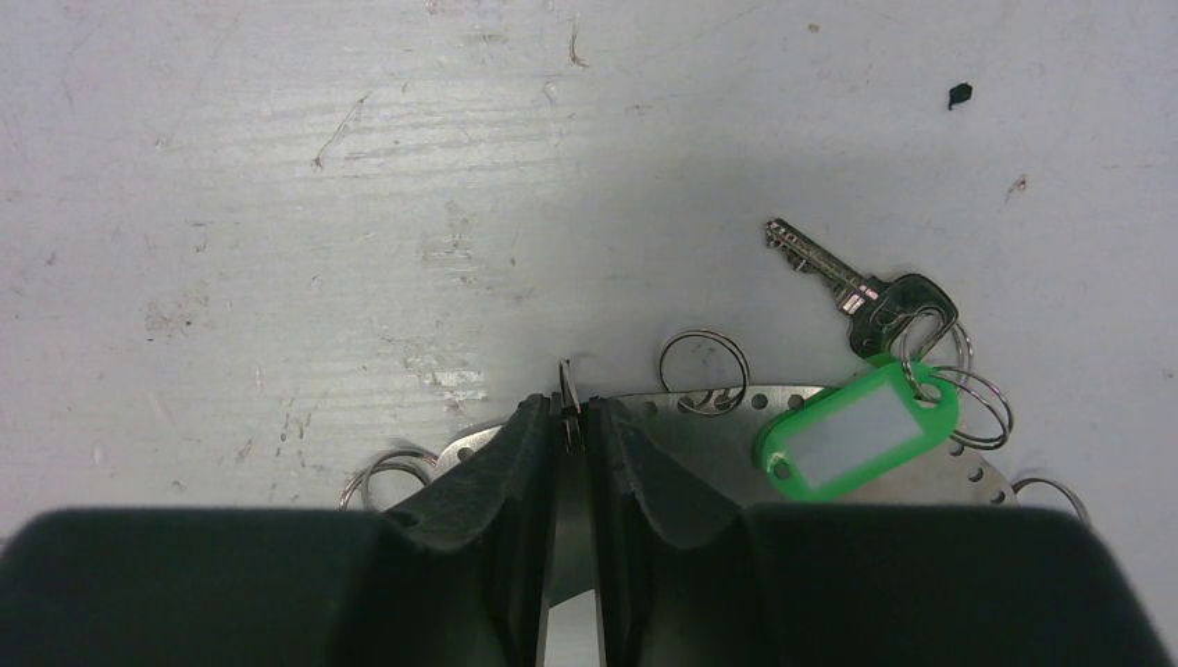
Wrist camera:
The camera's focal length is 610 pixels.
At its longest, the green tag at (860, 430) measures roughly 4.9 cm.
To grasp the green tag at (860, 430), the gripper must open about 2.3 cm.
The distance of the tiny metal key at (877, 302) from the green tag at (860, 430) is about 3.2 cm.
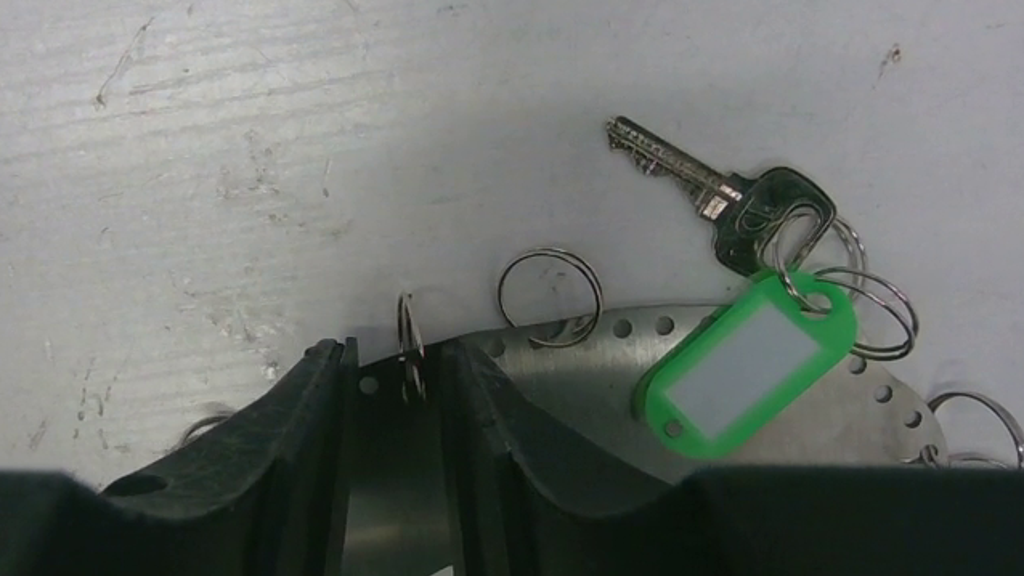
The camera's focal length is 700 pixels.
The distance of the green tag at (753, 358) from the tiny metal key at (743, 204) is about 3.3 cm.
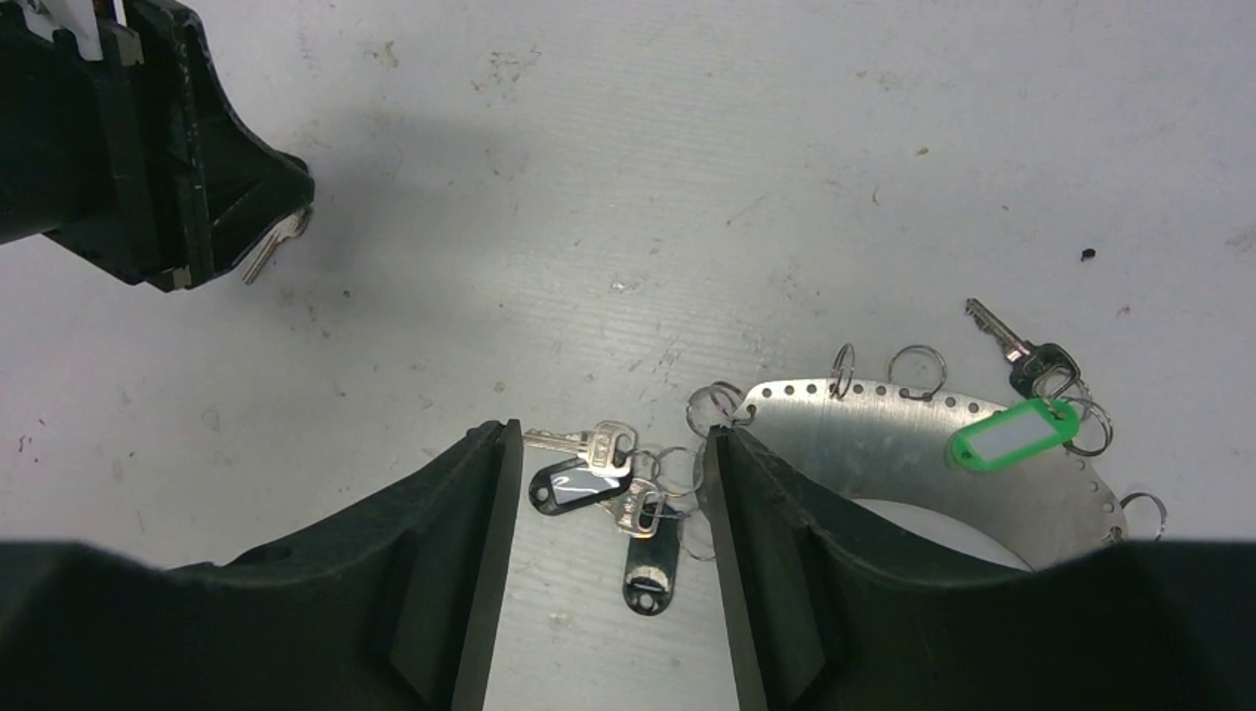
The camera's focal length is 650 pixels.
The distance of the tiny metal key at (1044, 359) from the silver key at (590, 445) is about 19.6 cm.
